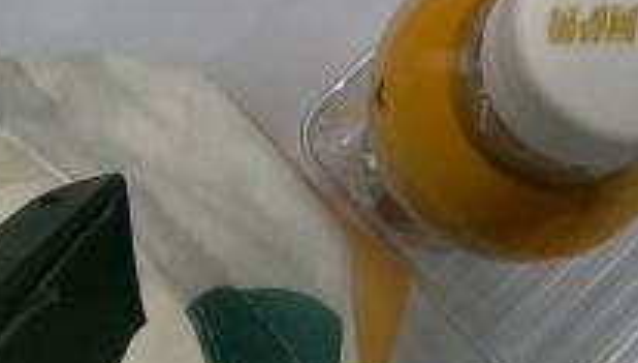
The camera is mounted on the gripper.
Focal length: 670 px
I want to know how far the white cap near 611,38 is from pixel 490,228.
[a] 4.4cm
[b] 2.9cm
a

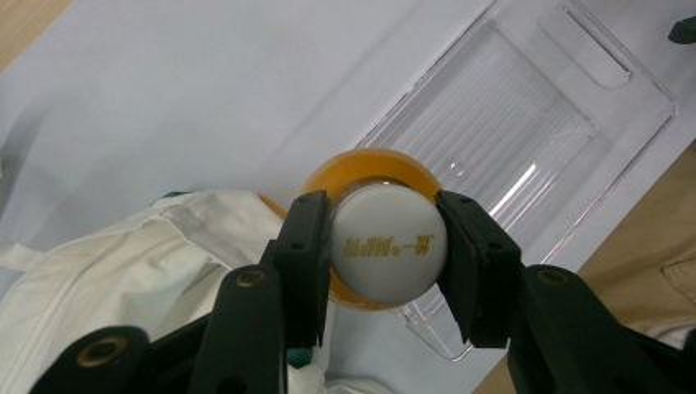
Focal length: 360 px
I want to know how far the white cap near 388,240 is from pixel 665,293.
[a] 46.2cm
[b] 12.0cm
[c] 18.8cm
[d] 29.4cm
a

